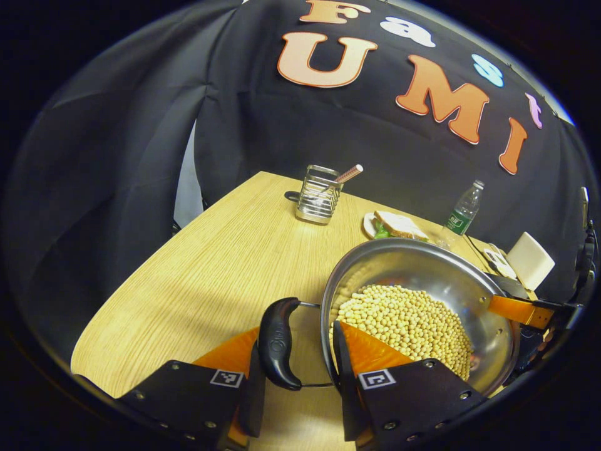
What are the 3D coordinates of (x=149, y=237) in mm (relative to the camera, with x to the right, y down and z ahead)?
(-519, 43, 544)

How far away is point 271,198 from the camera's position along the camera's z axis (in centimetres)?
45.5

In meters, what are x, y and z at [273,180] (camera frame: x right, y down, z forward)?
(-0.080, -0.149, 0.568)

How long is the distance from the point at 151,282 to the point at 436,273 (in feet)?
1.295

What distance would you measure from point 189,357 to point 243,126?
2.488ft

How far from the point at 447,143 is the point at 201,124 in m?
0.833

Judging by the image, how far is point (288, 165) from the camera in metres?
0.682

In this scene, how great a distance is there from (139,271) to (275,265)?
0.193m

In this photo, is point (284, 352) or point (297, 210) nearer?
point (284, 352)

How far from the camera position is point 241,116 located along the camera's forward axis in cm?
60.9

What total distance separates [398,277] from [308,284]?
0.427ft

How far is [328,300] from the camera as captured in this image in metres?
0.146

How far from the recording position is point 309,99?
0.535 m

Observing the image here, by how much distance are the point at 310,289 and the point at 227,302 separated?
0.352 feet

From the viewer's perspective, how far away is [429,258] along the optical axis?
0.801 feet

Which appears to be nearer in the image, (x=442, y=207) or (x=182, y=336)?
(x=182, y=336)

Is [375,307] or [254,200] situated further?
[254,200]

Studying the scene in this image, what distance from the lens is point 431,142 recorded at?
50.6cm

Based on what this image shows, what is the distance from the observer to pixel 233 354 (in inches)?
3.51

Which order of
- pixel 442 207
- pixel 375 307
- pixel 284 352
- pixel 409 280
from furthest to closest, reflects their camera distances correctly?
pixel 442 207 > pixel 409 280 > pixel 375 307 > pixel 284 352

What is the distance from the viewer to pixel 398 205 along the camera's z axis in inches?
25.66

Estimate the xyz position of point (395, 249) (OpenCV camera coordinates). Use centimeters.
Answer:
(12.2, 3.5, 23.6)

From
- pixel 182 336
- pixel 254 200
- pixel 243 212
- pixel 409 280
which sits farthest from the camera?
pixel 254 200
